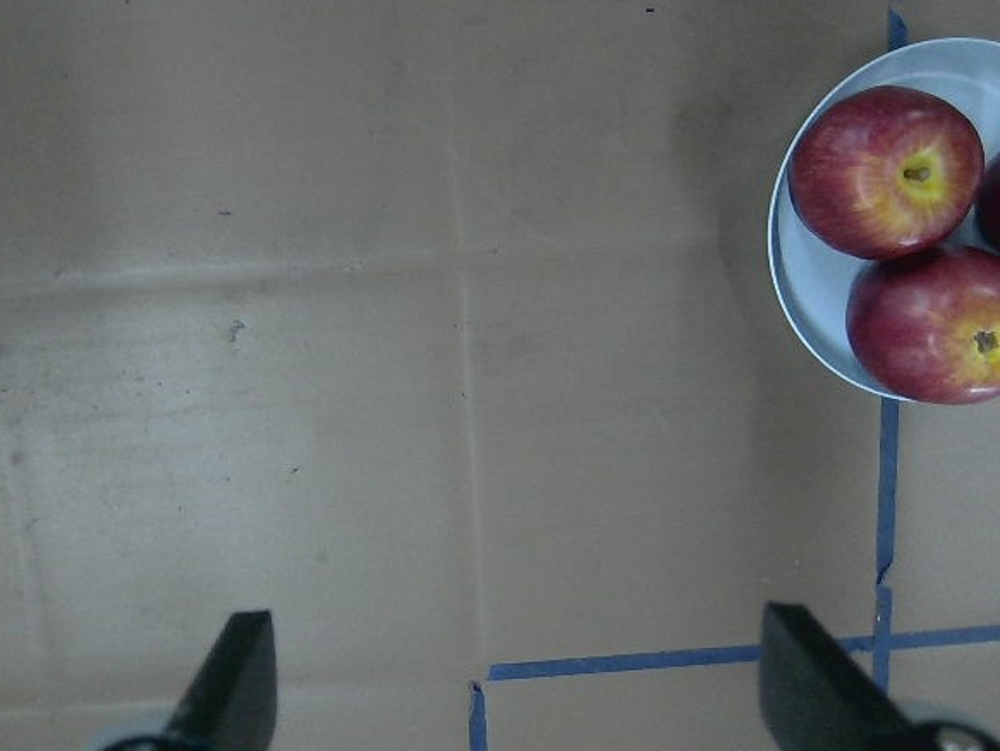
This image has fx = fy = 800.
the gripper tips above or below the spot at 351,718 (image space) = Above.
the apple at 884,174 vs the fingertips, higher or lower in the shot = Higher.
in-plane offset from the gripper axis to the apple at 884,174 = 0.17 m right, then 0.11 m up.
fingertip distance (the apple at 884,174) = 0.29 m.
